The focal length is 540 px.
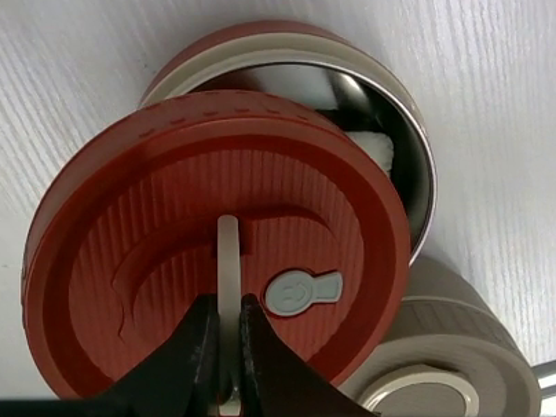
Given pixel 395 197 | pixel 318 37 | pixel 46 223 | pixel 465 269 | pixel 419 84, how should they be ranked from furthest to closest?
pixel 465 269 > pixel 419 84 > pixel 318 37 > pixel 395 197 > pixel 46 223

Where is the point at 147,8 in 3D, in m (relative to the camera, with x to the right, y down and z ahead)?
(-0.049, -0.075, 0.201)

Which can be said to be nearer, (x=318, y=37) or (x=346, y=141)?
(x=346, y=141)

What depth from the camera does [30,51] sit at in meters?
0.20

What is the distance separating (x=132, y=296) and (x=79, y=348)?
0.02 m

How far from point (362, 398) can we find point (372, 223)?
10.6 cm

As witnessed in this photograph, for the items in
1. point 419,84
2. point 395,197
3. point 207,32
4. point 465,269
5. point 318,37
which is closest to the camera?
point 395,197

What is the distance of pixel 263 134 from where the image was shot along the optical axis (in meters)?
0.14

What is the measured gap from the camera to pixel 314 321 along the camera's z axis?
16.6 cm

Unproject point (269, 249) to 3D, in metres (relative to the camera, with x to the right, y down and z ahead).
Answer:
(-0.003, 0.012, 0.149)

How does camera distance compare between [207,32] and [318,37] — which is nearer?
[318,37]

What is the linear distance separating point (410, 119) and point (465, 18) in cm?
6.5

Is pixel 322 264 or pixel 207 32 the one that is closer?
pixel 322 264

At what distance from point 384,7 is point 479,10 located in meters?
0.04

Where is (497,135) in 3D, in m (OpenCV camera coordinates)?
(0.095, -0.031, 0.246)

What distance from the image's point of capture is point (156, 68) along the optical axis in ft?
0.69

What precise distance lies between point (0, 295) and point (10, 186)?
6.3 cm

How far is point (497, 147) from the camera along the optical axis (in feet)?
0.82

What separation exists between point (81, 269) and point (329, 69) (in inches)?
3.75

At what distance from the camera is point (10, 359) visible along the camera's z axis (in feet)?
0.91

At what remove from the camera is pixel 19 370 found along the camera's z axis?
281 millimetres

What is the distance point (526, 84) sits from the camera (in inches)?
9.28

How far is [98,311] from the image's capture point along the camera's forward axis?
0.468ft
